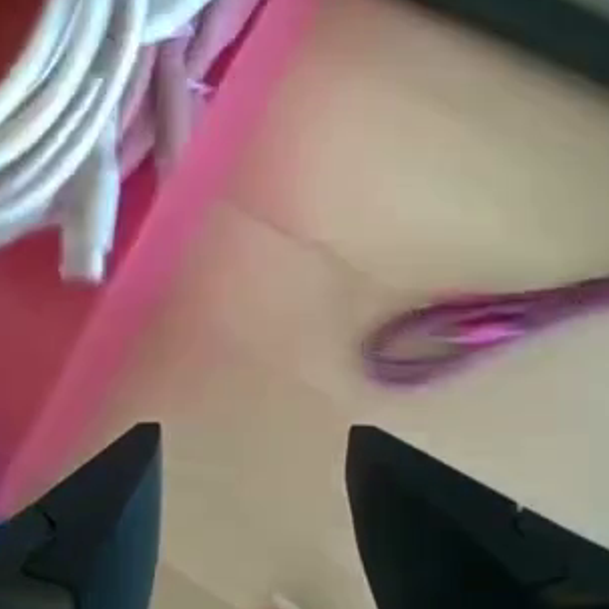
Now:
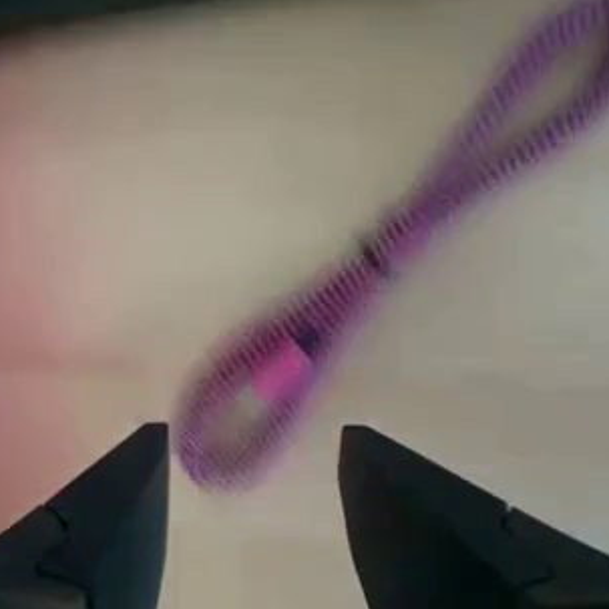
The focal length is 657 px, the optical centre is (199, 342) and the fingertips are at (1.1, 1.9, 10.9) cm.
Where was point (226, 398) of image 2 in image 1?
[420, 332]
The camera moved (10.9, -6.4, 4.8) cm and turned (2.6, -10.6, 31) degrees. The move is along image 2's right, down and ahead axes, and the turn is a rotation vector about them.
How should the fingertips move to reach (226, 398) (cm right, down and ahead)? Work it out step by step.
Same point in image 1: (420, 332)
Lens distortion: small
Without the rotation = (420, 332) rotated by (-2.6, 10.6, -31) degrees = (526, 206)
Parallax in x = 526 - 226 = 300 px
Pixels from centre = 526 - 199 = 327 px
Depth = (focal length * move right - pixels from centre * move ahead) / parallax = (657 * 10.9 - 327 * 4.8) / 300 = (7161.3 - 1569.6) / 300 = 5591.7 / 300 = 18.6 cm
Right of the camera = (x - centre x) * depth / focal length = (226 - 199) * 18.6 / 657 = 0.8 cm
Down from the camera = (y - centre y) * depth / focal length = (398 - 342) * 18.6 / 657 = 1.6 cm
Offset = (right, down, depth) - fingertips = (0.8, 1.6, 18.6) - (1.1, 1.9, 10.9) = (-0.3, -0.3, 7.7) cm
Between the fingers? no
